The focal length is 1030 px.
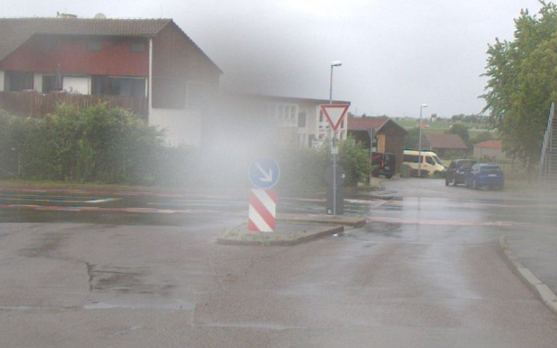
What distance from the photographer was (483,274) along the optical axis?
14009 millimetres

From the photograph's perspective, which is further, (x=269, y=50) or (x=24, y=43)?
(x=24, y=43)

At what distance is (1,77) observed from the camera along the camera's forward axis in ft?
191

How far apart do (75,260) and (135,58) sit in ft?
144

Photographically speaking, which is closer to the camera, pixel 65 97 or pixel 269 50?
pixel 269 50

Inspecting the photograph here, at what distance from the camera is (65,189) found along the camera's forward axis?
153 ft

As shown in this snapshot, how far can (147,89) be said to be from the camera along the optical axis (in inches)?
2293

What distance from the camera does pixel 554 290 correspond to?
1187cm

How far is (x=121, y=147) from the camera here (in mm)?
48431

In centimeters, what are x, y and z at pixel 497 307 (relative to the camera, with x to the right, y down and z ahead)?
(240, 139, 1116)

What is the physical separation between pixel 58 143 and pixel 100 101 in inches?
324

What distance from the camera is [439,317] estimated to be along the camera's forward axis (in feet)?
33.5

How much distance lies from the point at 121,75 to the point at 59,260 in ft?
145

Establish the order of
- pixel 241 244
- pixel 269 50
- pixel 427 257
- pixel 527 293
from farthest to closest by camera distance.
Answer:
pixel 269 50 > pixel 241 244 > pixel 427 257 > pixel 527 293

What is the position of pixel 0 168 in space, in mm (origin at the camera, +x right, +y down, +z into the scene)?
(-12934, -257, 49385)

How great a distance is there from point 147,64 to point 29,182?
1246cm

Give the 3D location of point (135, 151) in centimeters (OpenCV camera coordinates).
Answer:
(-658, -103, 4829)

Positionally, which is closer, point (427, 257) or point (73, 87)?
point (427, 257)

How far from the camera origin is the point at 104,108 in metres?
47.6

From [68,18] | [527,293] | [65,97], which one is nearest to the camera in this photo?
[527,293]

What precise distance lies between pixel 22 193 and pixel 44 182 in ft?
6.72

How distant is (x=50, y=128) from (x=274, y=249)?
34124 millimetres

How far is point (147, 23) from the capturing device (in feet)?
190
